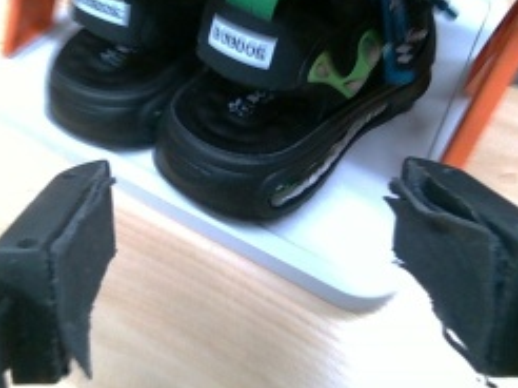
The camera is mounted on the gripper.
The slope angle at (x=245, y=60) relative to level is 70 deg.
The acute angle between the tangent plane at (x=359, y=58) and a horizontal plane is 74 deg.
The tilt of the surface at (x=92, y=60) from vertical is 87 deg.
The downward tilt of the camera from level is 55 deg.
